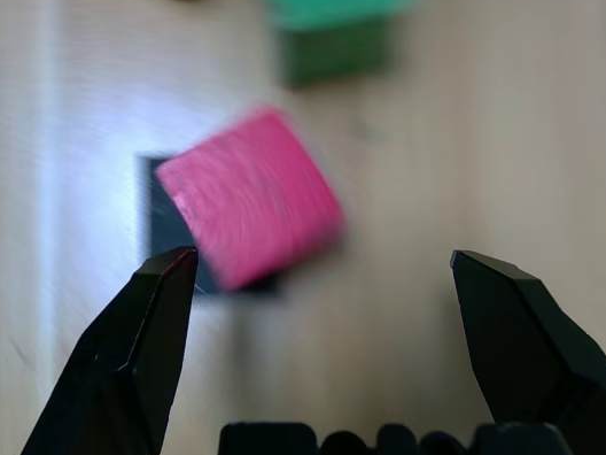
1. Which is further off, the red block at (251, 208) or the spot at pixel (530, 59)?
the spot at pixel (530, 59)
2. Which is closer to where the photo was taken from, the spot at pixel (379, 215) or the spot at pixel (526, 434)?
the spot at pixel (526, 434)
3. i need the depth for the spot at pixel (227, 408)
0.156 meters
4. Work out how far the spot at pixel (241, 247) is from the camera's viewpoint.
0.130 meters
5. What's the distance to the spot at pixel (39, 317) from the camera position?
0.157 meters
